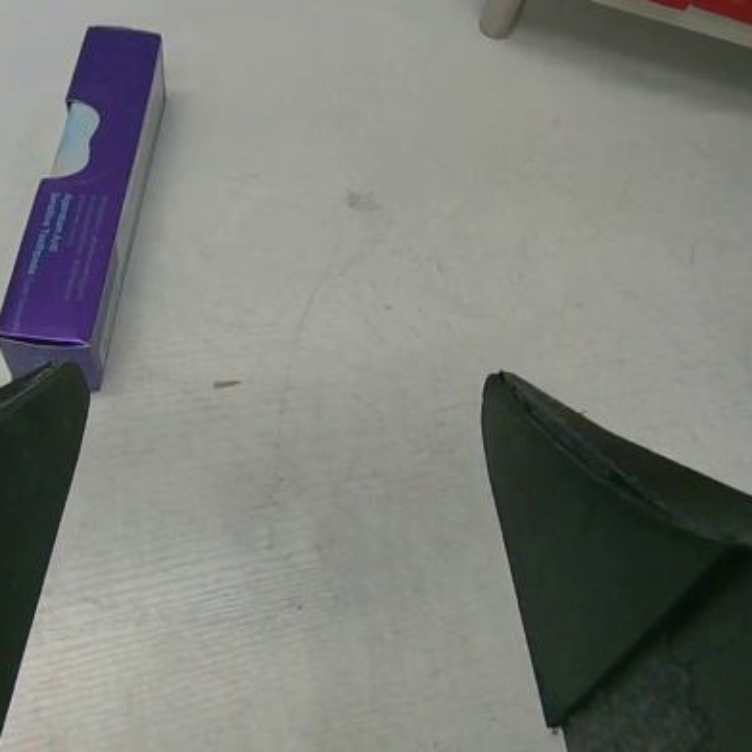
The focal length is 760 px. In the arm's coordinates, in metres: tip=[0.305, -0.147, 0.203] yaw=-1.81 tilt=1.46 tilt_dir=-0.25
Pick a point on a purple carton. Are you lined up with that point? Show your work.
Purple carton: at (62, 300)
Spot straight below the gripper: (252, 589)
Offset right in the picture ≈ -0.085 m
Offset up in the picture ≈ 0.101 m
Picture right, in the arm's axes = (cos(yaw), sin(yaw)) = (cos(-1.81), sin(-1.81)) = (-0.237, -0.972)
Picture up, in the arm's axes = (-sin(yaw), cos(yaw)) = (0.972, -0.237)
Move = offset right * picture right + offset up * picture up = -0.085 * (-0.237, -0.972) + 0.101 * (0.972, -0.237) = (0.118, 0.059) m
Target = tip + move = (0.305, -0.147) + (0.118, 0.059) = (0.423, -0.088) m
Length of the move = sqrt(0.118^2 + 0.059^2) = 0.132 m
Lined up (within 0.02 m)? 0.132 >= 0.02, so no
